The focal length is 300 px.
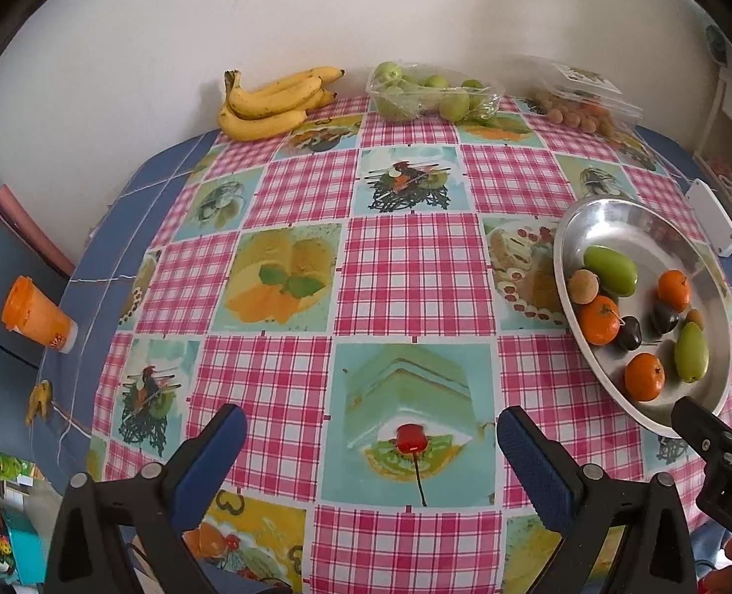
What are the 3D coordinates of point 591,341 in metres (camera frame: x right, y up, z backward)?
(0.164, -0.030, -0.174)

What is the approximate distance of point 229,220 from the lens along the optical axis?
1.062 ft

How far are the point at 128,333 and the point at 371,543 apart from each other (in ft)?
1.08

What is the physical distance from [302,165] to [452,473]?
14.25 inches

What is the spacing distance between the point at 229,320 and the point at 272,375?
0.238 ft

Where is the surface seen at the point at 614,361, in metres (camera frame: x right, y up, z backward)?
(0.194, -0.046, -0.173)

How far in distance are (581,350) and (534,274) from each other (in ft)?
0.28

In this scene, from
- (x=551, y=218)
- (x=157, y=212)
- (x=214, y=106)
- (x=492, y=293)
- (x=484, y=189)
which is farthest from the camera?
(x=214, y=106)

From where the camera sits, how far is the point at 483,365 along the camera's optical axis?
196 mm

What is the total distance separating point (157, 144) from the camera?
0.53 metres

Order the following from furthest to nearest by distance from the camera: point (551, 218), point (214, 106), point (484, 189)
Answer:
point (214, 106), point (484, 189), point (551, 218)

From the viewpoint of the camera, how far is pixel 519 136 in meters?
0.32

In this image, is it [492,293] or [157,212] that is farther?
[157,212]

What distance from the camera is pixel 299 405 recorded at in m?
0.20

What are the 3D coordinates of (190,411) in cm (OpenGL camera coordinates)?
(-14.9, -9.4, -21.1)

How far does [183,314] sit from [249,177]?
20.4cm

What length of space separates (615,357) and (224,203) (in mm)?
446

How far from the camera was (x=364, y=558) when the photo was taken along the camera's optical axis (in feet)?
0.45

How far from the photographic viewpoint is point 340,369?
212 mm

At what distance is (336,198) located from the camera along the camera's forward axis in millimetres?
306

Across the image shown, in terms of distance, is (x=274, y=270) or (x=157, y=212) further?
(x=157, y=212)

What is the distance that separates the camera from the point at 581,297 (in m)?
0.17

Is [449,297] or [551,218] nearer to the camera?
[449,297]
